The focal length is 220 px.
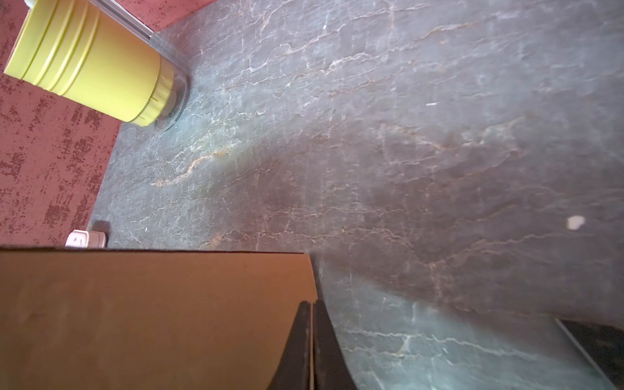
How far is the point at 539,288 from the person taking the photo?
0.365 ft

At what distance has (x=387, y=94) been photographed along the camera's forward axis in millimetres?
177

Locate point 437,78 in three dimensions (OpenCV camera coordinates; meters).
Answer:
(0.094, -0.075, 0.159)

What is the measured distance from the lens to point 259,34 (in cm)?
28.3

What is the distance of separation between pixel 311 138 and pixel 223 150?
124 mm

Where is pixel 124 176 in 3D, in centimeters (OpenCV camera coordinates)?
(-33.5, -2.2, 40.0)

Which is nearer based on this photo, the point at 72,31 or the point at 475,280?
the point at 475,280

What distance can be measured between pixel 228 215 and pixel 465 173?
215 mm

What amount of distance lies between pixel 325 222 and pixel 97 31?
0.325 metres

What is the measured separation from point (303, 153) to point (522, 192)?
0.153m

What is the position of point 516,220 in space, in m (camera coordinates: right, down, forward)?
(0.115, 0.016, 0.121)

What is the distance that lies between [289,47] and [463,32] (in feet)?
0.548

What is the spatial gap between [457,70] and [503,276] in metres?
0.127

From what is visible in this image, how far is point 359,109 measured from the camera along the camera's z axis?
0.186 m

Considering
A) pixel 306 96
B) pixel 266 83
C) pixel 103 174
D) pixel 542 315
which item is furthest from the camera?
pixel 103 174

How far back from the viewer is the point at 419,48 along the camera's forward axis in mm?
172

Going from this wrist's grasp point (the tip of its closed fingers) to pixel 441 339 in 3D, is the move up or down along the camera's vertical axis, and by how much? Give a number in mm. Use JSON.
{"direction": "down", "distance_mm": 30}

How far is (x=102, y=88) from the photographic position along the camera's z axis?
26.7 cm

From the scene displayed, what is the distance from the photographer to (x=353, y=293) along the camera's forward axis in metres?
0.156

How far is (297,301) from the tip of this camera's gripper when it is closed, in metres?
0.049

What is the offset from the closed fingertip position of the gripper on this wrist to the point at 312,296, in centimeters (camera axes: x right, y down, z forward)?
(0.4, 2.1, 6.2)

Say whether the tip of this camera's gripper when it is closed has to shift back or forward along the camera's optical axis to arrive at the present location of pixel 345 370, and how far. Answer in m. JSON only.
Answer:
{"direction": "back", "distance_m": 0.031}

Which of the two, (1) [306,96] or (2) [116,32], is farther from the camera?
(2) [116,32]

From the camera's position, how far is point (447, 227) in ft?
0.449

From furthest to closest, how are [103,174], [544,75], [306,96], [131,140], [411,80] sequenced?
[103,174] → [131,140] → [306,96] → [411,80] → [544,75]

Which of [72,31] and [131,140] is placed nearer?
[72,31]

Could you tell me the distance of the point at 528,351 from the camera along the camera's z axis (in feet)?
0.356
